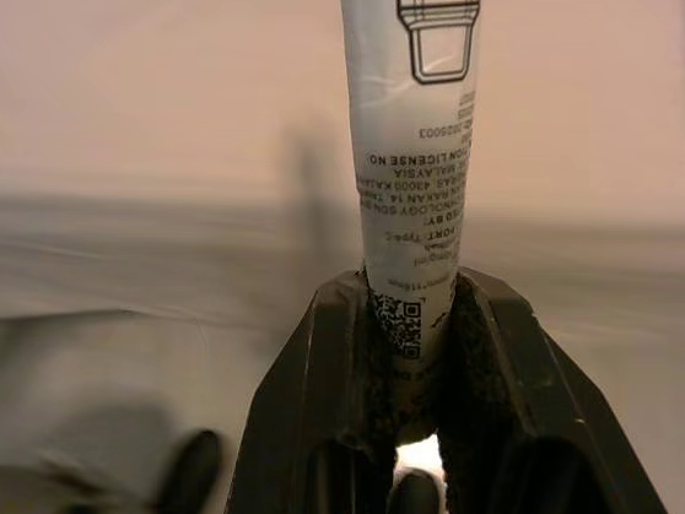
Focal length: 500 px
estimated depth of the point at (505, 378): 6.3 cm
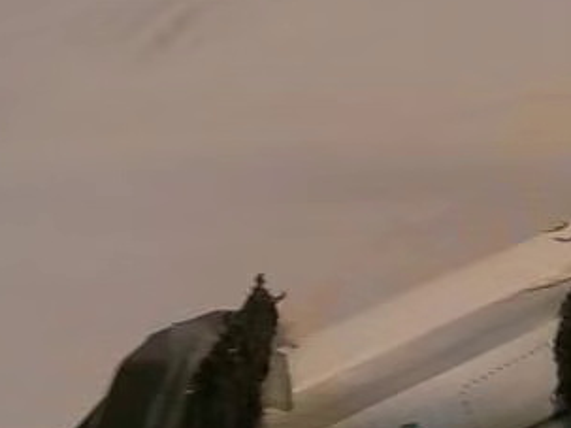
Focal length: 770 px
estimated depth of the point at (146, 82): 14.4 cm
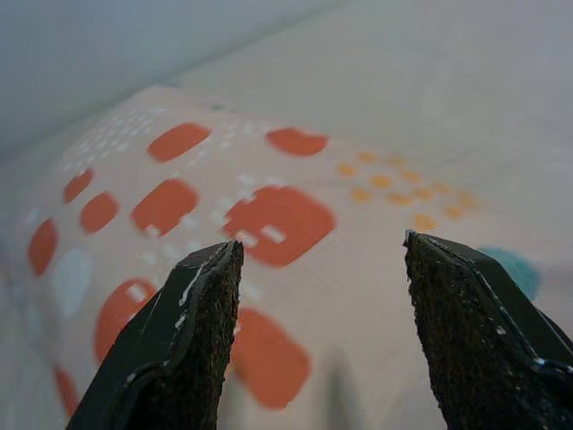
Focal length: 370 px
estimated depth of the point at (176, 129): 37.7 cm
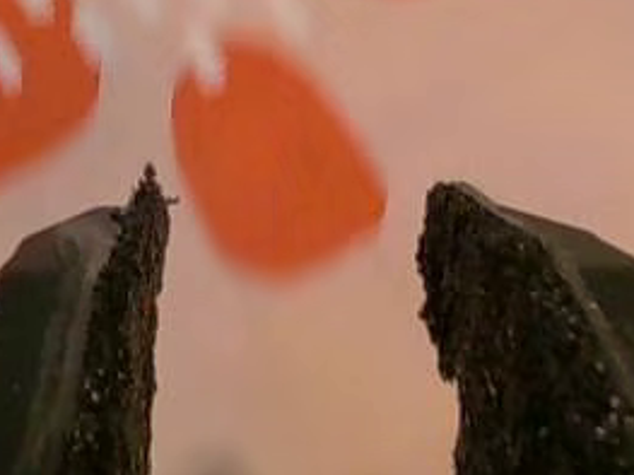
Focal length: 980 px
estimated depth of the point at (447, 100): 21.9 cm
